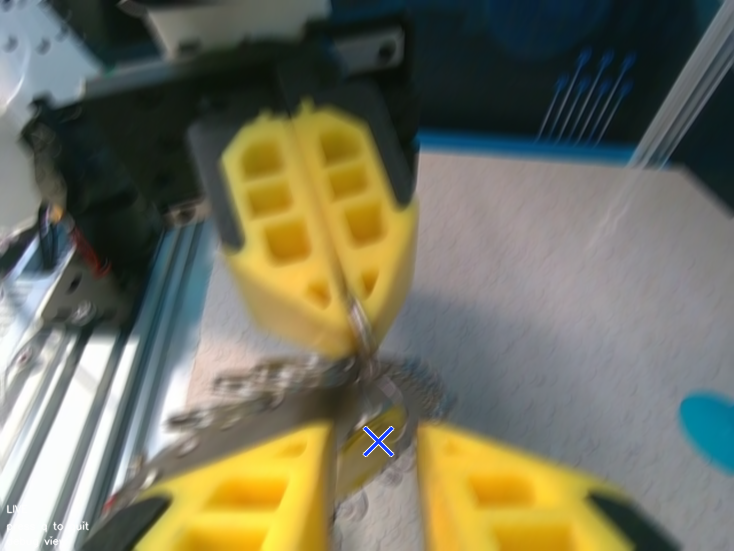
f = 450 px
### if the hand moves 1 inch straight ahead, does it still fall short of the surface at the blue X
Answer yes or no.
No.

